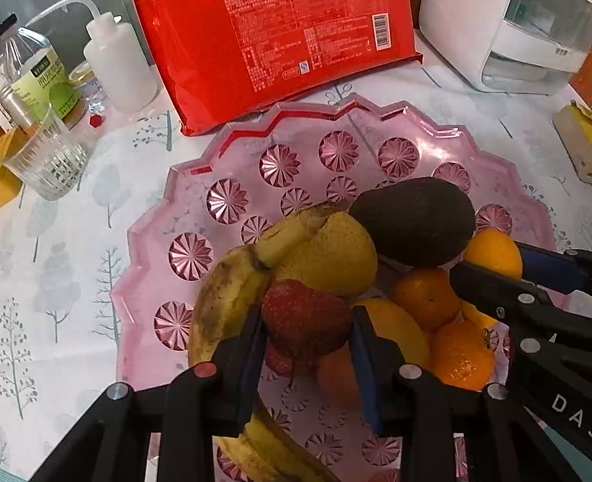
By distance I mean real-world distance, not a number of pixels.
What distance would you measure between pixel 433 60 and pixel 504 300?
0.364 meters

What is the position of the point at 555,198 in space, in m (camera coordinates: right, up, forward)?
(0.281, 0.047, 0.230)

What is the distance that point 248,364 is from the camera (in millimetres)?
83

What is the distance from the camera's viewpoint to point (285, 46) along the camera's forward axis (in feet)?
0.715

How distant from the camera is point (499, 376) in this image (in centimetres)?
14.1

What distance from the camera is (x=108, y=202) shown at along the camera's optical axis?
0.245 meters

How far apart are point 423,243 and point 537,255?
6.8cm

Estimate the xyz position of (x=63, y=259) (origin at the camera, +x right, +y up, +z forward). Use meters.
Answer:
(-0.227, -0.018, 0.223)

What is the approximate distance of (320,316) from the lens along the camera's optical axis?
0.101 m

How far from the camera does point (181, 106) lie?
232mm

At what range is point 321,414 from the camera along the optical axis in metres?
0.162

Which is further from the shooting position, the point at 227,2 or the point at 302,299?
the point at 227,2

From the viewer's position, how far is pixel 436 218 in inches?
6.10

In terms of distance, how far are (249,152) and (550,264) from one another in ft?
0.621

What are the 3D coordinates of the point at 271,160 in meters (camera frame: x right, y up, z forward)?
(-0.016, 0.054, 0.195)

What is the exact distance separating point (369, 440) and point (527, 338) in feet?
0.401

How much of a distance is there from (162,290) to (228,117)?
16.6cm

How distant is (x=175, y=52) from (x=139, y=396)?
0.236 m

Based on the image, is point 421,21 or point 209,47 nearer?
point 209,47

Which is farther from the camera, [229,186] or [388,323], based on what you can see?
[229,186]

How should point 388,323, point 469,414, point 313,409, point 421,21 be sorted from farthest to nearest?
point 421,21 > point 313,409 > point 388,323 > point 469,414

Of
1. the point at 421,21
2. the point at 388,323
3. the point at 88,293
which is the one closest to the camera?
the point at 388,323

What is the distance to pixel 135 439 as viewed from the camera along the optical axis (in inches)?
2.19
